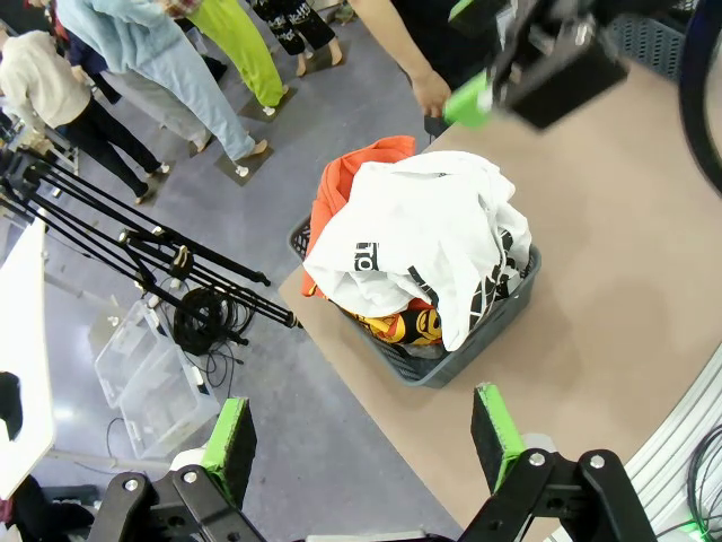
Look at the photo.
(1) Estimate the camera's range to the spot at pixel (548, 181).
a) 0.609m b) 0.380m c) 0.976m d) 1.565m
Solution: a) 0.609m
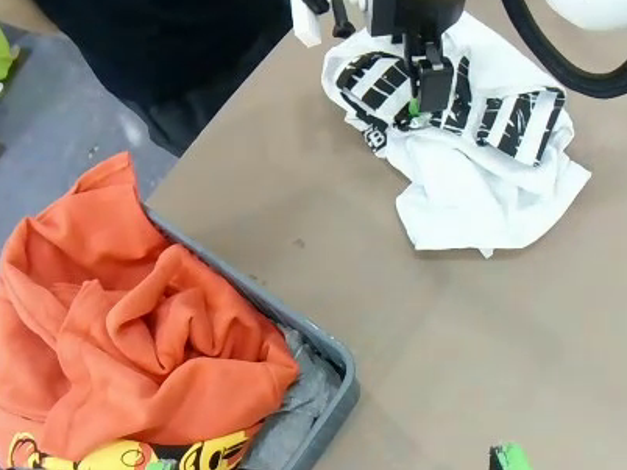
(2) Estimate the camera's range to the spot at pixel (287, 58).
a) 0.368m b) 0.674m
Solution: b) 0.674m
